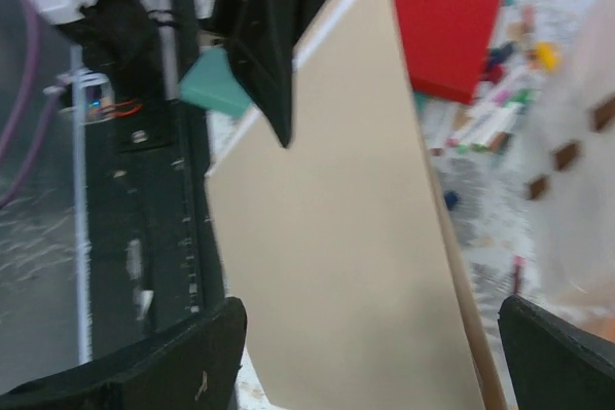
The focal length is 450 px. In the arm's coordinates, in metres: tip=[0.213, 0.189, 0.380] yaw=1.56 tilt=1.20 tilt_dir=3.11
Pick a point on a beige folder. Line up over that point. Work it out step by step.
Beige folder: at (335, 236)
Where the gripper would land: (361, 349)
Error right in the image ≈ -0.017 m
Error up in the image ≈ 0.066 m
Image right, in the arm's axes = (cos(yaw), sin(yaw)) = (cos(1.56), sin(1.56)) = (0.011, 1.000)
Image up, in the arm's axes = (-sin(yaw), cos(yaw)) = (-1.000, 0.011)
Move = error right × image right + error up × image up = -0.017 × (0.011, 1.000) + 0.066 × (-1.000, 0.011) = (-0.066, -0.016) m
Goal = tip + move = (0.213, 0.189) + (-0.066, -0.016) = (0.147, 0.173) m
Length of the move = √((-0.066)² + (-0.016)²) = 0.068 m
Lined up before moving (within 0.02 m)? 0.068 ≥ 0.02, so no
